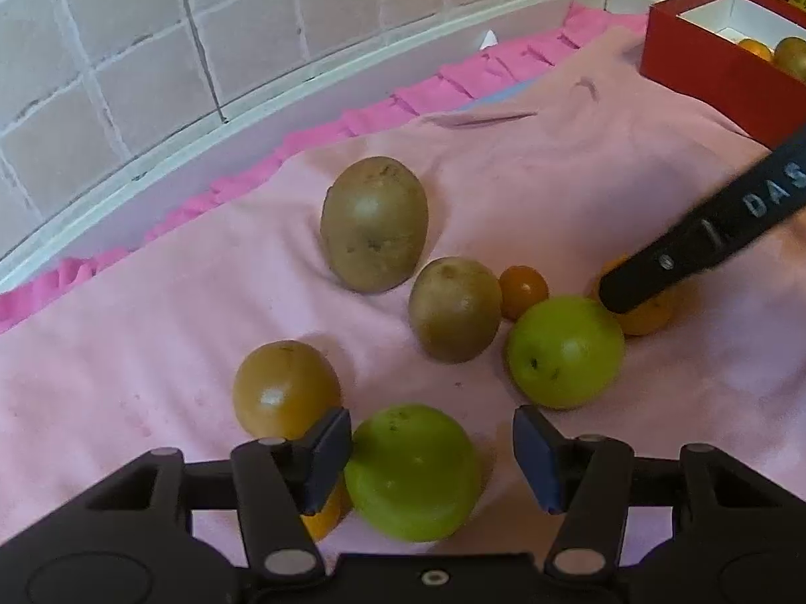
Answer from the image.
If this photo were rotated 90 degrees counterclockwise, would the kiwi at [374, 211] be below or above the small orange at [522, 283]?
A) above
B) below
B)

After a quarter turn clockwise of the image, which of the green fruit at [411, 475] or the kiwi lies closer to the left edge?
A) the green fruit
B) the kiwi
A)

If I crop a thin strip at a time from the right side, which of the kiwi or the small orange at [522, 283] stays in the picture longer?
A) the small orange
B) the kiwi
B)

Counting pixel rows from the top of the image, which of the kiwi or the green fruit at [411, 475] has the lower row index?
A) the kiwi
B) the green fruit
A)

